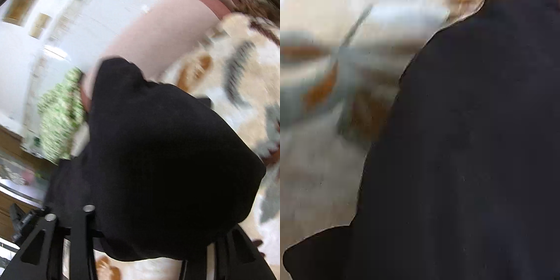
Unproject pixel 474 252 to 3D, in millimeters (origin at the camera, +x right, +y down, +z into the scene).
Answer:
(15, 33, 83)

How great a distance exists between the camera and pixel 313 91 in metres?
0.20

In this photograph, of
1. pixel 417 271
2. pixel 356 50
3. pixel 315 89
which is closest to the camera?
pixel 417 271

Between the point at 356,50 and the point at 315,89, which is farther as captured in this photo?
the point at 356,50

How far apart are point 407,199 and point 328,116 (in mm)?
134

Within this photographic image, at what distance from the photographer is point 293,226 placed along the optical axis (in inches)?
6.24

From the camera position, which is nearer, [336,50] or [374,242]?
[374,242]

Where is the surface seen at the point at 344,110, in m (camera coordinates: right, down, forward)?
(-0.054, -0.021, 0.209)

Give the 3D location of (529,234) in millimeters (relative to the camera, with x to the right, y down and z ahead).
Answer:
(34, 30, 89)

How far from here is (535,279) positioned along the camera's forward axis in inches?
3.27

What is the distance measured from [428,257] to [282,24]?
228mm

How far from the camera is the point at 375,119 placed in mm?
215

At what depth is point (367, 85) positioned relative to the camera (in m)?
0.23

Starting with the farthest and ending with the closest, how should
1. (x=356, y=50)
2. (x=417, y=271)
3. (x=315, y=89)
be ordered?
(x=356, y=50) > (x=315, y=89) > (x=417, y=271)

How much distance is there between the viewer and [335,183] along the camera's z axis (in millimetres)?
180

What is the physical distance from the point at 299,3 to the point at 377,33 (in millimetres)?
81

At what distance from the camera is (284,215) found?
160 millimetres

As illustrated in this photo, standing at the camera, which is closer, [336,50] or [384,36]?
[336,50]

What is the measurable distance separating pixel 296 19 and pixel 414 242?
0.23m

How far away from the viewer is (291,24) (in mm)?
228

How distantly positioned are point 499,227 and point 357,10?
0.763 feet

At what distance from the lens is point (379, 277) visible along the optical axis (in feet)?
0.24

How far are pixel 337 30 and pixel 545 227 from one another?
0.697ft
